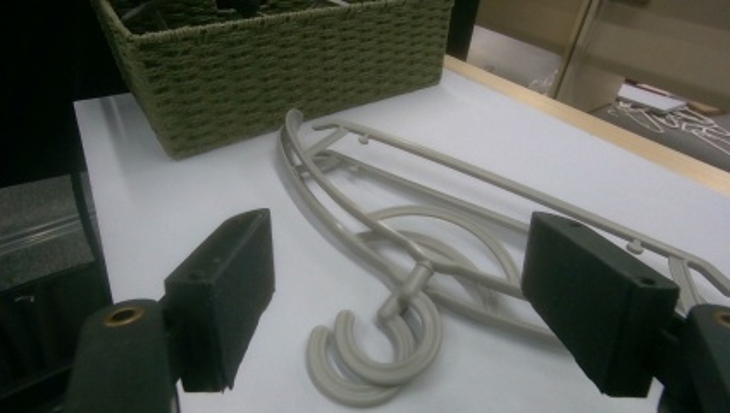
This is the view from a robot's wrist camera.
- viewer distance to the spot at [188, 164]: 373 mm
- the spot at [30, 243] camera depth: 1158 mm
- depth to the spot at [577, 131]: 439 mm
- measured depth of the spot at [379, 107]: 474 mm
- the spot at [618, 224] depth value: 301 mm
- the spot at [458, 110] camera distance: 474 mm
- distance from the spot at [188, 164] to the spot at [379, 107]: 236 mm
